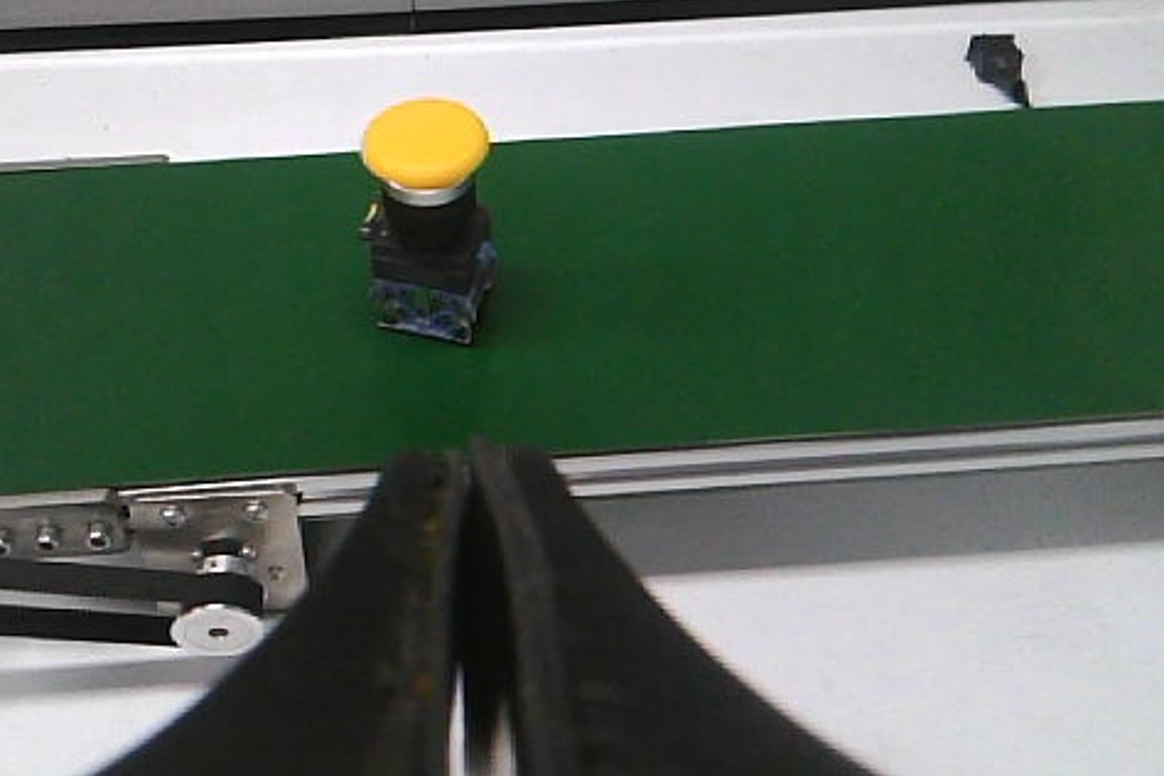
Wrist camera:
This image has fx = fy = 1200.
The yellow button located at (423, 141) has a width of 3.6 centimeters.
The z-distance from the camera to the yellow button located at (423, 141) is 35.4 centimeters.
